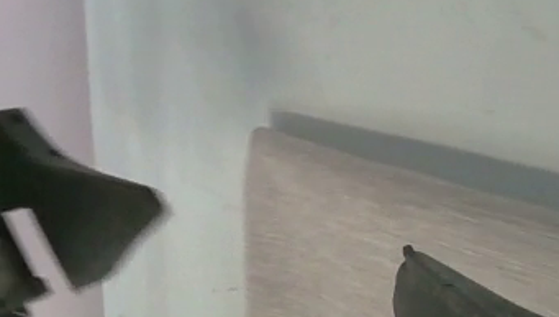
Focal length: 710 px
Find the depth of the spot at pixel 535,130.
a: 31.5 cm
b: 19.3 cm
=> b
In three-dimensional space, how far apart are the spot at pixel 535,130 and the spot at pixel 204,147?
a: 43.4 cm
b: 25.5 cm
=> b
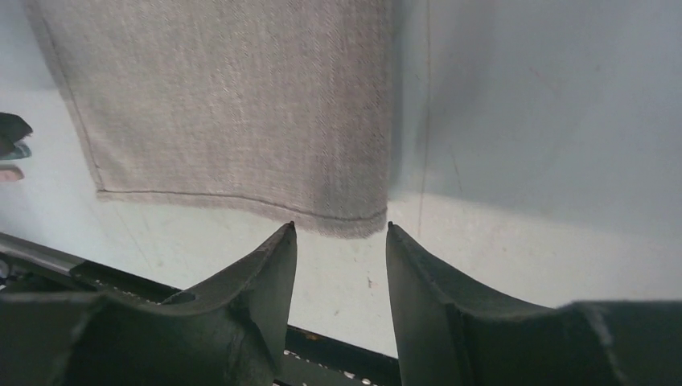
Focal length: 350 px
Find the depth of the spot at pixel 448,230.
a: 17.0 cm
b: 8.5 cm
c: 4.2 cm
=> a
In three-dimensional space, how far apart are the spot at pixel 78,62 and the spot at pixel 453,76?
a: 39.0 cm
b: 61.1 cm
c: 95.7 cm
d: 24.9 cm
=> d
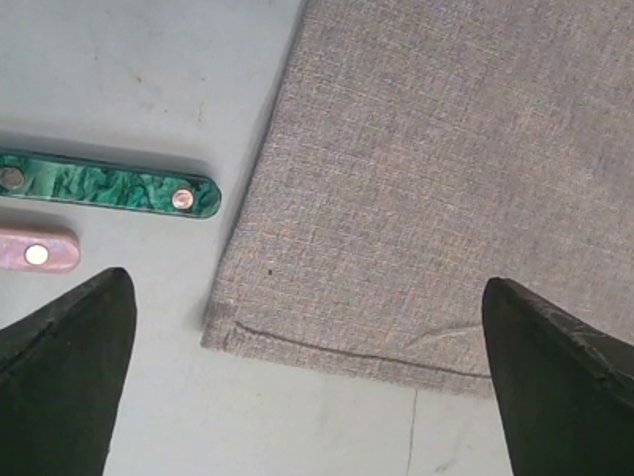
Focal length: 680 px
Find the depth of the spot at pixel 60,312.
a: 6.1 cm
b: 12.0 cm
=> b
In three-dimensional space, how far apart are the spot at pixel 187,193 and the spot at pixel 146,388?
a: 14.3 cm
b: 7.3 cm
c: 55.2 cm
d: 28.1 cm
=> b
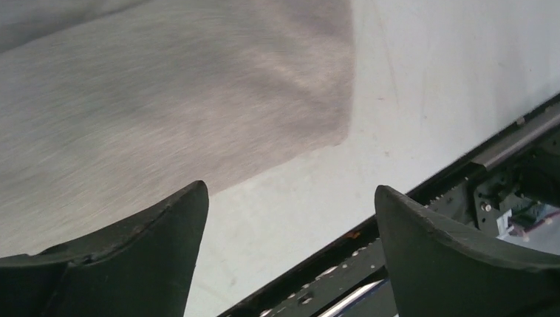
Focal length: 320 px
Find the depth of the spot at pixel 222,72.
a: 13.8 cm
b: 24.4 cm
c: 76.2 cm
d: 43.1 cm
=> b
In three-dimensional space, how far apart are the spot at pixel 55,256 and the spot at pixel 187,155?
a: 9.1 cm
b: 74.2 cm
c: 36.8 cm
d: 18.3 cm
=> d
